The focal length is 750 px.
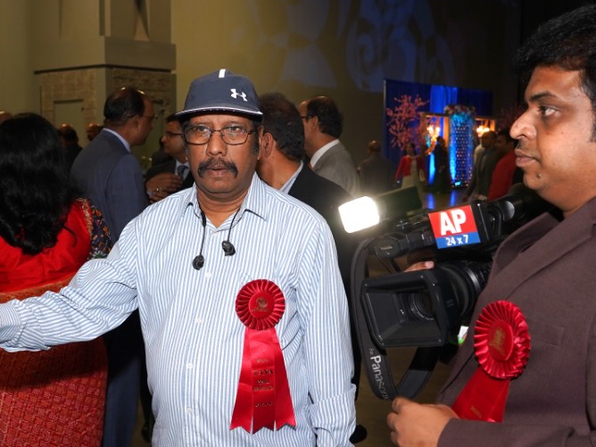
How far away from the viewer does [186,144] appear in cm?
190

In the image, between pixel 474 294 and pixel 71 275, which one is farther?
pixel 71 275

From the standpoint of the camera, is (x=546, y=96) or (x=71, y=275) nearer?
(x=546, y=96)

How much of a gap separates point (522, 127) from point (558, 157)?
79mm

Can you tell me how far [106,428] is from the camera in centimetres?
333

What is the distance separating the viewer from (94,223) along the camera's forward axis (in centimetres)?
282

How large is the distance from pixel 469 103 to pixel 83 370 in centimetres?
1744

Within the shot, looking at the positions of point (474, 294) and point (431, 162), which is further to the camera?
point (431, 162)

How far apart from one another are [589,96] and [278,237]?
797 mm

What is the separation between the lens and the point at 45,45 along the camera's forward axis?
9631 mm

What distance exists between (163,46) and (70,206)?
24.8 ft

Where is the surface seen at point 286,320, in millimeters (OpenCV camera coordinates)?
(-29, 230, 1759)

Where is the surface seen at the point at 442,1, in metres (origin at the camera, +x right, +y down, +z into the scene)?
(3.17, -4.94, 17.56)

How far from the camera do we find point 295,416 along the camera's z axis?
5.73ft

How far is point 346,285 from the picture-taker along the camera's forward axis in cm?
295

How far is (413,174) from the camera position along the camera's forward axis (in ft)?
55.6

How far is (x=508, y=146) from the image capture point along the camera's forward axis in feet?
27.3

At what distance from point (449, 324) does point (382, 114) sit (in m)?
14.7

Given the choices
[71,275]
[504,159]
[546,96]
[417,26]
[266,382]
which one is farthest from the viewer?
[417,26]

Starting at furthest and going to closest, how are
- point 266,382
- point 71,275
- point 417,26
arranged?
point 417,26
point 71,275
point 266,382

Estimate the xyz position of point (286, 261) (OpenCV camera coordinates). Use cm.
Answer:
(-3, 9, 176)

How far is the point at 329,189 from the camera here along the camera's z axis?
2.92 metres

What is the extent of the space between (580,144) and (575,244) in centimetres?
16
